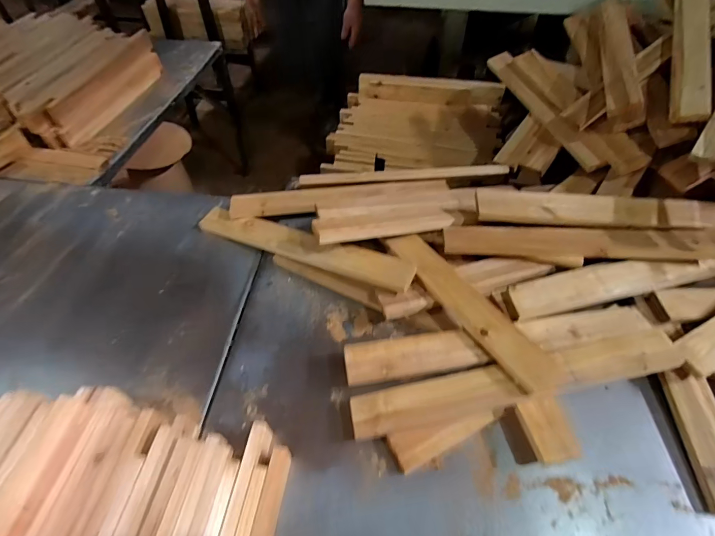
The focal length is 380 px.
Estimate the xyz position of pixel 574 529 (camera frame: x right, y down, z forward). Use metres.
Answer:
(0.298, 0.359, 0.520)

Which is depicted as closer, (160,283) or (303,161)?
(160,283)

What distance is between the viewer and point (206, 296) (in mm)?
766

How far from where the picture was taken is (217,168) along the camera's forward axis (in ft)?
6.757

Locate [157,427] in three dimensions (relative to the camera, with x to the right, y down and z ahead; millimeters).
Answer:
(-299, 238, 566)

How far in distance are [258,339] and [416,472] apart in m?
0.348

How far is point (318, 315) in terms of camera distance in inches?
28.86

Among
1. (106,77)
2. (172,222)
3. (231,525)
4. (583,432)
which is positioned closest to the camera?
(231,525)

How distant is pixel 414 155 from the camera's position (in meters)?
1.214

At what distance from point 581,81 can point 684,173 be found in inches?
15.24

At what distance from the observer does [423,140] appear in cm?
128.2

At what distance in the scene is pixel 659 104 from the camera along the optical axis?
2.757 feet

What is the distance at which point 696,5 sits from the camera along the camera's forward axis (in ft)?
2.925

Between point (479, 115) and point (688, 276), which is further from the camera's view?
point (479, 115)

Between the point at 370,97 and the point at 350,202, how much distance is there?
801 mm

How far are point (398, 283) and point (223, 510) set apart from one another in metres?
0.424

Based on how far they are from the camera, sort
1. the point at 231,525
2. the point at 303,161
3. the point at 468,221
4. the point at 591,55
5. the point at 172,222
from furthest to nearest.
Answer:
1. the point at 303,161
2. the point at 591,55
3. the point at 172,222
4. the point at 468,221
5. the point at 231,525

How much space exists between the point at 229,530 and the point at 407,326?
16.09 inches

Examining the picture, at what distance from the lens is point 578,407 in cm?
62.1

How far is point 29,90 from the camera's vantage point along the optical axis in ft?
3.613

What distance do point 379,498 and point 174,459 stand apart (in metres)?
0.290

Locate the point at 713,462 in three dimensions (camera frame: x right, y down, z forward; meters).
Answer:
(0.522, 0.285, 0.556)
